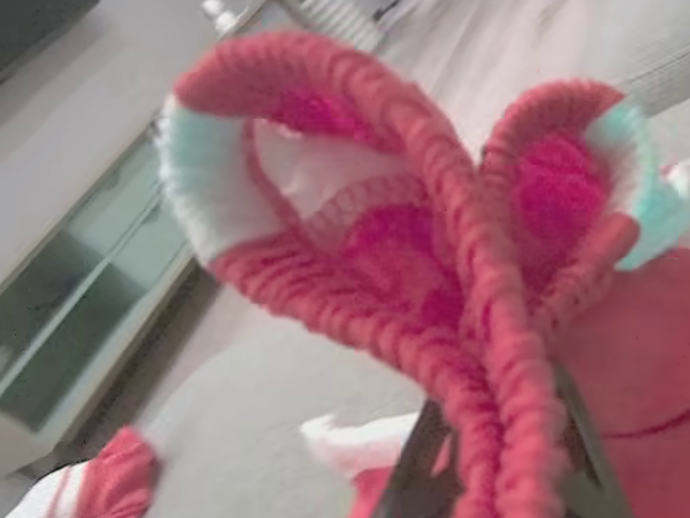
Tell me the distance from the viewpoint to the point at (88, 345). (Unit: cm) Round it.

224

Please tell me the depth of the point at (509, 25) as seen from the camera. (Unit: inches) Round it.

85

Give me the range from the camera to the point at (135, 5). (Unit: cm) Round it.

305

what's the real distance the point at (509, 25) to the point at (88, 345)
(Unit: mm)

1551

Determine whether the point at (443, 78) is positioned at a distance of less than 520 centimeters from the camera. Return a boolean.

True

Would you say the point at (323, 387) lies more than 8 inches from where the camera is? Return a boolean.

True

